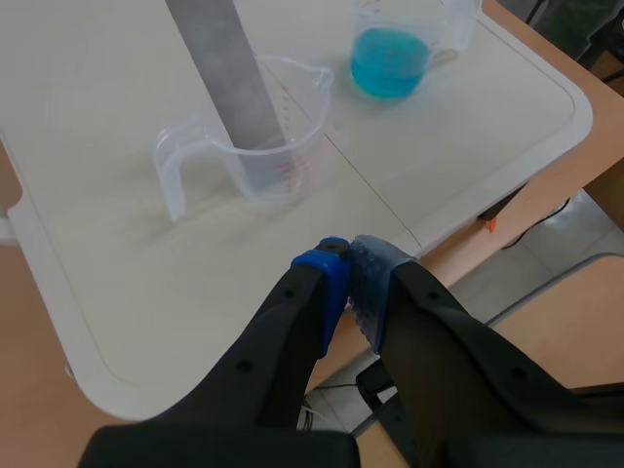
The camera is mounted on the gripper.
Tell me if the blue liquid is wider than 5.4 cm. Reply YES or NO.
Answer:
YES
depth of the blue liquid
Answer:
34.4 cm
